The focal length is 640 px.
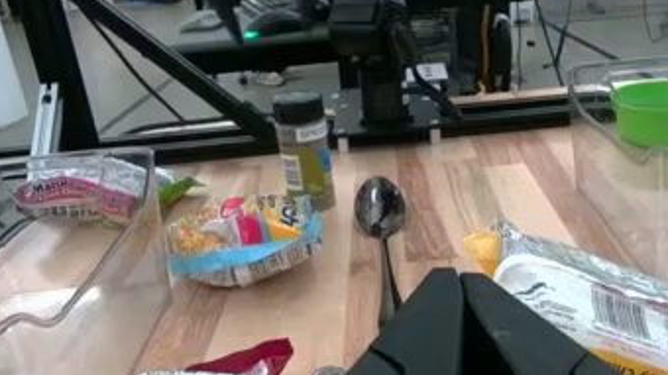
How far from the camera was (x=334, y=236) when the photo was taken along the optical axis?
0.547 meters

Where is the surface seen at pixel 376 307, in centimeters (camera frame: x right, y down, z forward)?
(3.0, 8.2, 43.7)

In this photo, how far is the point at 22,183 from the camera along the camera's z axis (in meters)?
0.626

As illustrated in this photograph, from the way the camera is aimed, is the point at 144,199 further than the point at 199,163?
No

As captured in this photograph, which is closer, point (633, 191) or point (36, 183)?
point (633, 191)

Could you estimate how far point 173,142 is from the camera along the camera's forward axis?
2.691 ft

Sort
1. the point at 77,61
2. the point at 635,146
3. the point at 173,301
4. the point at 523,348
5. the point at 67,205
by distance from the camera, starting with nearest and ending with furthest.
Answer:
the point at 523,348 → the point at 635,146 → the point at 173,301 → the point at 67,205 → the point at 77,61

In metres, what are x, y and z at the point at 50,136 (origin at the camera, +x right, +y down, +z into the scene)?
(-0.302, -0.055, 0.726)

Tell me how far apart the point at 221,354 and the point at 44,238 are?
0.292 m

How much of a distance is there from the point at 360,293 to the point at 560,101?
1.502 ft

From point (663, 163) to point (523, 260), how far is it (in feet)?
0.404

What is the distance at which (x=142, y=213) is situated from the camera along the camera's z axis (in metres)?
0.434

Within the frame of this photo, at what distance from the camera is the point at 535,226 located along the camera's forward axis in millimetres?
516

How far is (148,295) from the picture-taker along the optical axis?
0.456 meters

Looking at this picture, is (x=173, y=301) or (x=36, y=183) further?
(x=36, y=183)

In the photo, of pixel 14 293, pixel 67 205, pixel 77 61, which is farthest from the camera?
pixel 77 61

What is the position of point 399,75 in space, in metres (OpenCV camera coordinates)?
(0.077, -0.129, 0.740)

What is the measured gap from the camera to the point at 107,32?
0.753 m

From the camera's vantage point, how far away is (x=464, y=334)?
0.084 metres

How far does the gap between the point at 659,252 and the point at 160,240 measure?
0.337 meters

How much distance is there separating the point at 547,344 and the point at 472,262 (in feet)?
1.343

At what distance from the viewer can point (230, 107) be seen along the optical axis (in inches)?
29.85
